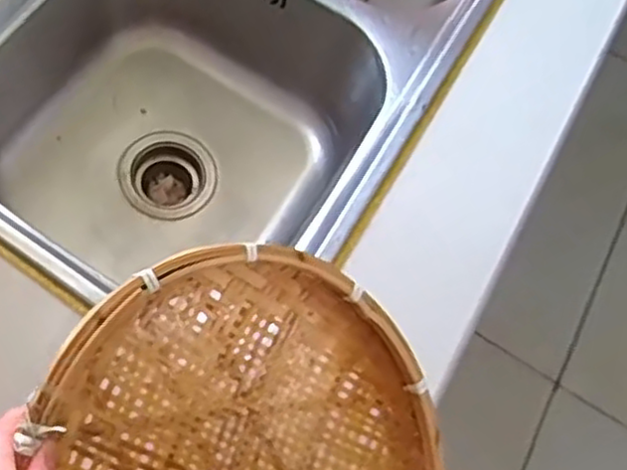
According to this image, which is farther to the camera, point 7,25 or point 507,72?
point 507,72

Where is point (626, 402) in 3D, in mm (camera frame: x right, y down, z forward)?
(552, 301, 1544)

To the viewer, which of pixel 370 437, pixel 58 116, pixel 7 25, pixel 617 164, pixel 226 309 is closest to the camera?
pixel 226 309

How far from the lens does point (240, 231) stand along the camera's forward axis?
829 millimetres

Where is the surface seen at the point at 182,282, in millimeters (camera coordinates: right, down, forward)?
(-81, 29, 447)

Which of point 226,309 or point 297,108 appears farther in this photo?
point 297,108

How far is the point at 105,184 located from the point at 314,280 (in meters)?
0.44

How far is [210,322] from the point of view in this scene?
0.47 m

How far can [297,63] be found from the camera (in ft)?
2.73

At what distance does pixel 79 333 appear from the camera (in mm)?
379

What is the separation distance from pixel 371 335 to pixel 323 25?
379mm

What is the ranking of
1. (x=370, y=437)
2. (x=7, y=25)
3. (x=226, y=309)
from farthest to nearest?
1. (x=7, y=25)
2. (x=370, y=437)
3. (x=226, y=309)

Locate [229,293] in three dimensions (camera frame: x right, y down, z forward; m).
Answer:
(-0.056, 0.037, 0.475)

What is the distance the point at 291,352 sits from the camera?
514mm

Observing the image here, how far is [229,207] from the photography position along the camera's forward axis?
835 millimetres

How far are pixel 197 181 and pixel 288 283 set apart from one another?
1.279 ft

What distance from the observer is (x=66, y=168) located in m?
0.82

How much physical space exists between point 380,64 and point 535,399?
897 millimetres

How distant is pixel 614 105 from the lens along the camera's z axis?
1835 mm

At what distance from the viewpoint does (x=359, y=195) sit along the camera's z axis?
0.64 m

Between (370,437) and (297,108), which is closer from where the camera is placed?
(370,437)

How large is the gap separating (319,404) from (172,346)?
0.12 metres
